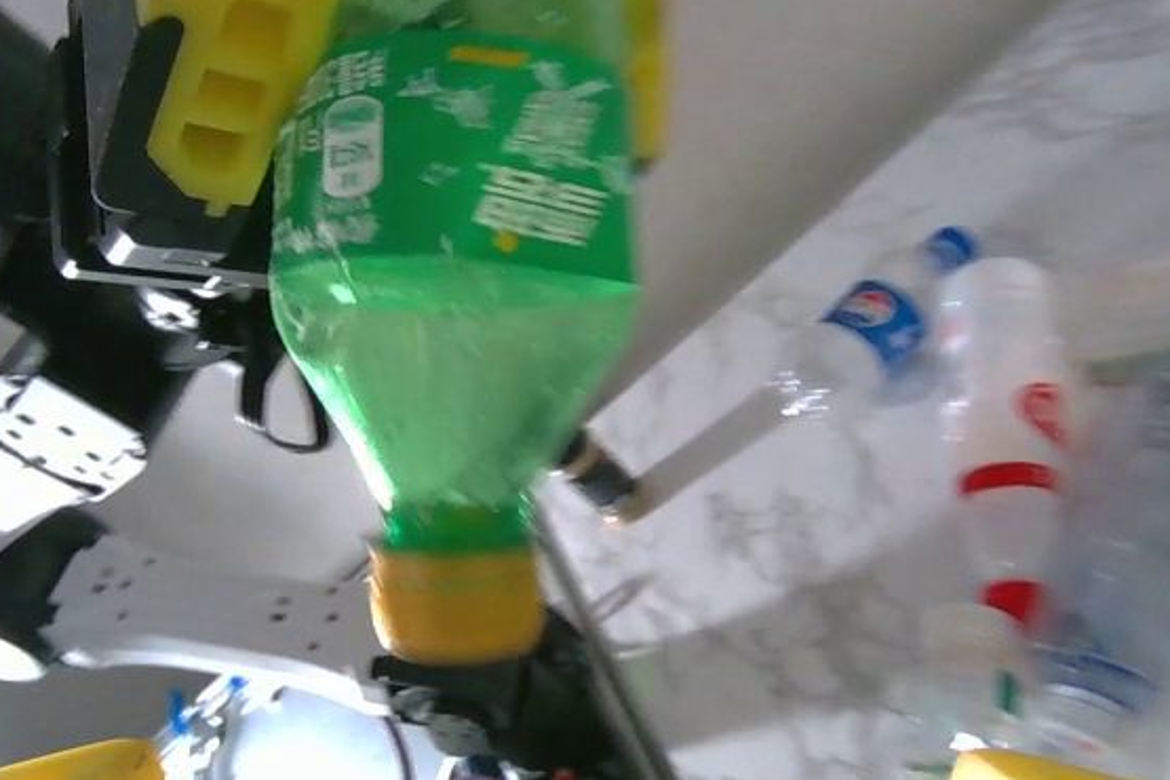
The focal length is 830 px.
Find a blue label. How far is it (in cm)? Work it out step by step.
Location: (873, 313)
Edges: (846, 293), (915, 348)
Span in the image = √((915 − 846)² + (348 − 293)²) = 88 px
Physical span ≈ 5.4 cm
Depth = focal length × physical span ÷ span in the image = 830 × 5.4 ÷ 88 = 50.9 cm
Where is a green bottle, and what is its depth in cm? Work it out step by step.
Location: (456, 283)
Edges: (275, 309), (633, 309)
Span in the image = 633 − 275 = 358 px
Physical span ≈ 5.6 cm
Depth = focal length × physical span ÷ span in the image = 830 × 5.6 ÷ 358 = 13.0 cm
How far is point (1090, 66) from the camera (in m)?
0.59
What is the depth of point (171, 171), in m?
0.13
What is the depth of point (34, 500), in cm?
32.8
